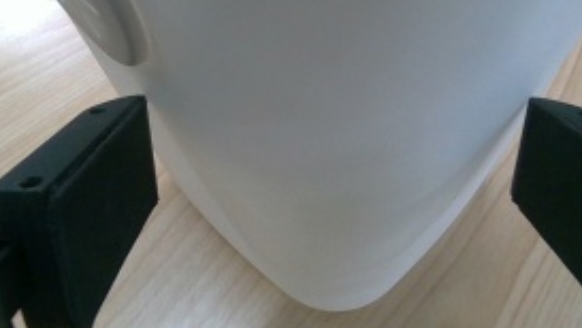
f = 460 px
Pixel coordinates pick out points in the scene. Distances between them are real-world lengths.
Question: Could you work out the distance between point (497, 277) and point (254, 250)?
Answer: 8.4 centimetres

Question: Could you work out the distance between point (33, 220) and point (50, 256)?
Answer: 0.6 centimetres

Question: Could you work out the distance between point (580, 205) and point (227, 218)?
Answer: 9.6 centimetres

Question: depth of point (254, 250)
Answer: 14.9 centimetres

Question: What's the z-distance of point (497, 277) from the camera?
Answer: 15.8 centimetres

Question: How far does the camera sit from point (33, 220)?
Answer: 6.9 centimetres

